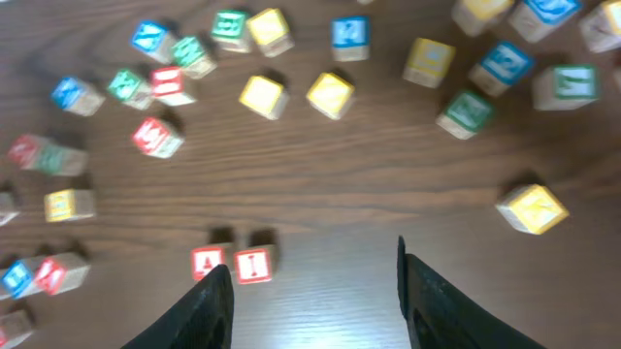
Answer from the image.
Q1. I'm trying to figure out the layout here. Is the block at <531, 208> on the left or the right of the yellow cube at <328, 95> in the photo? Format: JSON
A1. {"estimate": "right"}

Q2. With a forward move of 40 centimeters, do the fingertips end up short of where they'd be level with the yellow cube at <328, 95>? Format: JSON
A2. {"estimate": false}

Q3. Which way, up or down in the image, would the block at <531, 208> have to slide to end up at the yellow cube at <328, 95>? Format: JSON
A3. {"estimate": "up"}

